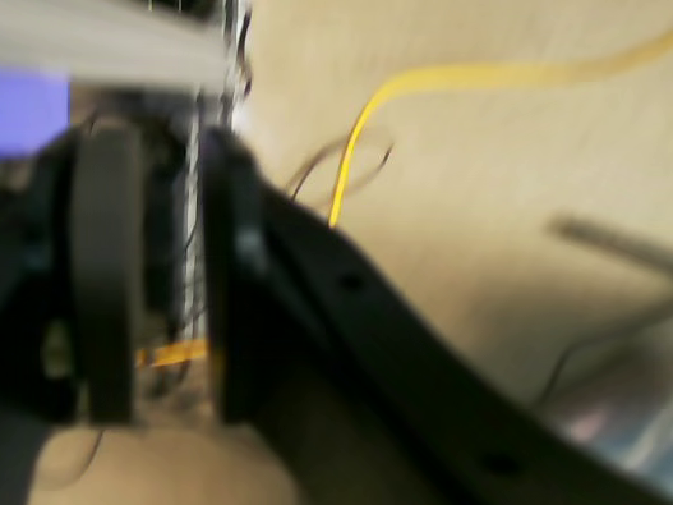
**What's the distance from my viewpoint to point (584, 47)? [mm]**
Around 817 millimetres.

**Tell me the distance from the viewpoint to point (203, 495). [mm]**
Around 961 millimetres.

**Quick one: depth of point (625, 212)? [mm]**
Around 850 millimetres.

